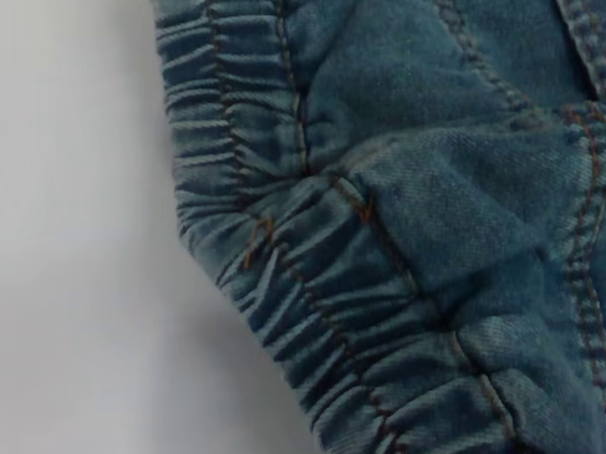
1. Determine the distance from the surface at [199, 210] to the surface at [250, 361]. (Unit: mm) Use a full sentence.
The real-world distance between the surface at [199, 210] and the surface at [250, 361] is approximately 61 mm.
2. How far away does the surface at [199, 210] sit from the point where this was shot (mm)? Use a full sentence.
The z-distance from the camera to the surface at [199, 210] is 296 mm.
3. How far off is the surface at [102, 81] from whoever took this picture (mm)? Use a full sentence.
The distance between the camera and the surface at [102, 81] comes out to 316 mm.
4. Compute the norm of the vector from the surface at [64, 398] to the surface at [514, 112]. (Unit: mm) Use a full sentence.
The surface at [64, 398] and the surface at [514, 112] are 198 mm apart.
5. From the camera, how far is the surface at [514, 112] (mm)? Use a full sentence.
The depth of the surface at [514, 112] is 287 mm.
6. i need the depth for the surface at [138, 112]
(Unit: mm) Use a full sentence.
The camera depth at the surface at [138, 112] is 314 mm.
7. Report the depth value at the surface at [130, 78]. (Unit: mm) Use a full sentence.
As far as I can tell, the surface at [130, 78] is 318 mm from the camera.
